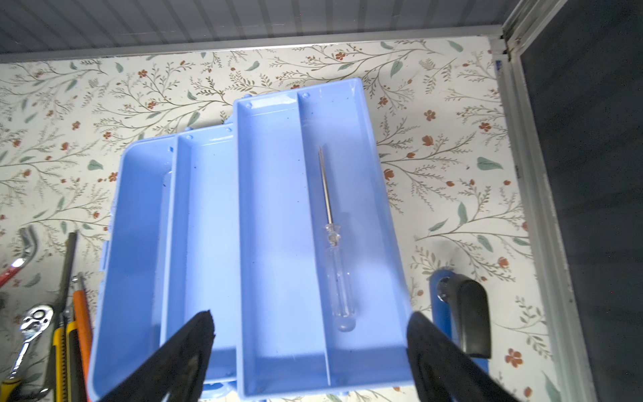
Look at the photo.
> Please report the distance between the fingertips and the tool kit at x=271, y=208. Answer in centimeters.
12.3
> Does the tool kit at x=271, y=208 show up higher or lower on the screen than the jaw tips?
higher
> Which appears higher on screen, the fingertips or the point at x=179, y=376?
the fingertips
